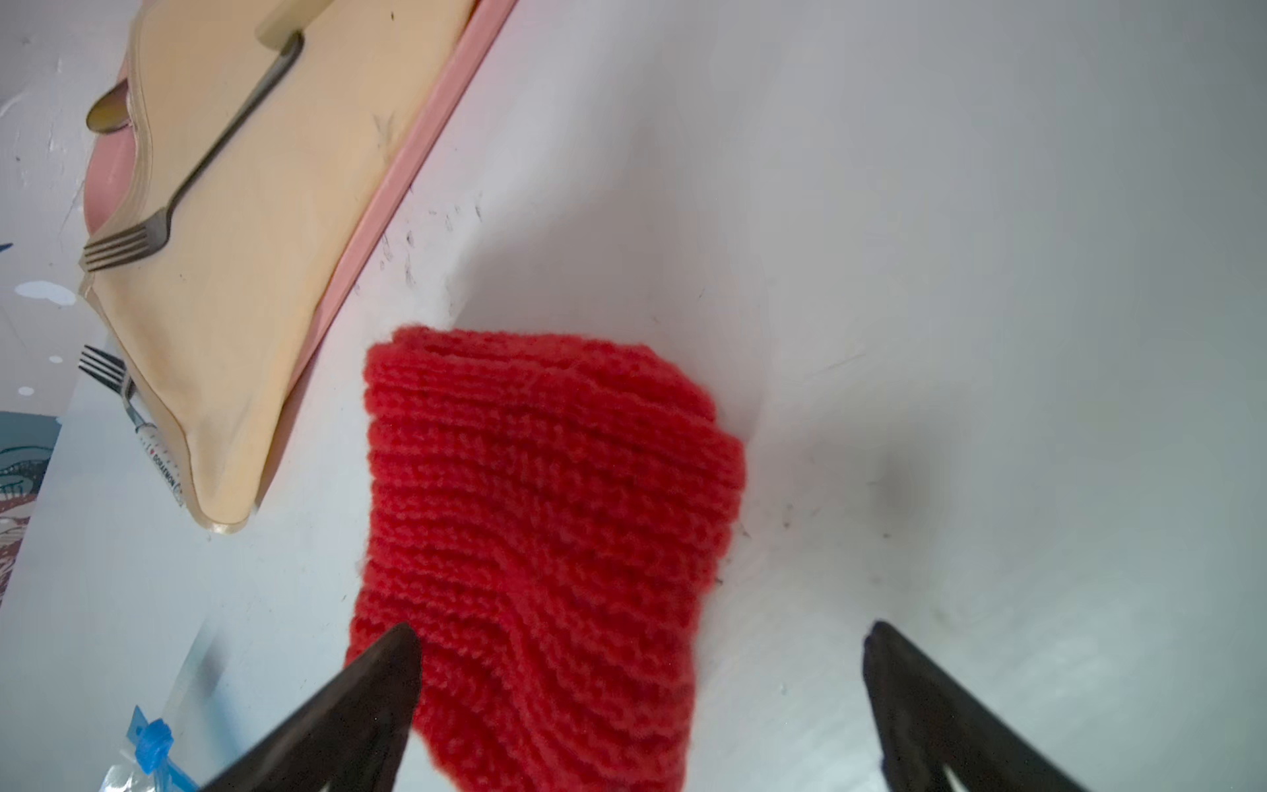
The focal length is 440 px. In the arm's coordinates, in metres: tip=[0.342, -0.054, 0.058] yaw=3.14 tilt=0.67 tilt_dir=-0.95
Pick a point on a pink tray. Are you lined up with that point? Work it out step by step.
Pink tray: pixel (112, 160)
Spot straight below the gripper: (639, 641)
Gap right in the image ≈ -0.398 m
Gap up in the image ≈ 0.206 m
Image right, in the arm's axes = (cos(yaw), sin(yaw)) = (cos(3.14), sin(3.14)) = (-1.000, 0.002)
Image up, in the arm's axes = (-sin(yaw), cos(yaw)) = (-0.002, -1.000)
Move = gap right × image right + gap up × image up = -0.398 × (-1.000, 0.002) + 0.206 × (-0.002, -1.000) = (0.398, -0.207) m
Goal = tip + move = (0.342, -0.054) + (0.398, -0.207) = (0.740, -0.261) m
Distance to move = √(0.398² + (-0.207)²) = 0.449 m
Lined up (within 0.02 m)? 0.449 ≥ 0.02, so no
